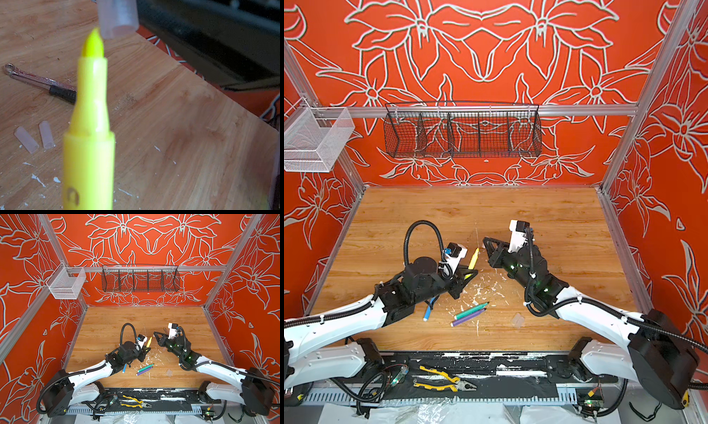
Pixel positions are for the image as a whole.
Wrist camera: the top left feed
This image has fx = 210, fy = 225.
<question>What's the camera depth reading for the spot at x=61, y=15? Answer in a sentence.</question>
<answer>Measured from the camera, the spot at x=61, y=15 is 52.4 cm away.</answer>
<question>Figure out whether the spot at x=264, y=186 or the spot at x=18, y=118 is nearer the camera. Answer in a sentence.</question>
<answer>Between the spot at x=18, y=118 and the spot at x=264, y=186, the lens is nearest to the spot at x=18, y=118.</answer>
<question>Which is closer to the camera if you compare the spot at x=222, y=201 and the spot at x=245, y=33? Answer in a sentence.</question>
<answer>Measured from the camera, the closer of the spot at x=222, y=201 and the spot at x=245, y=33 is the spot at x=245, y=33.</answer>
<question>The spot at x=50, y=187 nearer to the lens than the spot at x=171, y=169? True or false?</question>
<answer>true</answer>
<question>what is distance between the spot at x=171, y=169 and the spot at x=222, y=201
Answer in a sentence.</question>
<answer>A straight line from the spot at x=171, y=169 to the spot at x=222, y=201 would be 8.4 cm long.</answer>
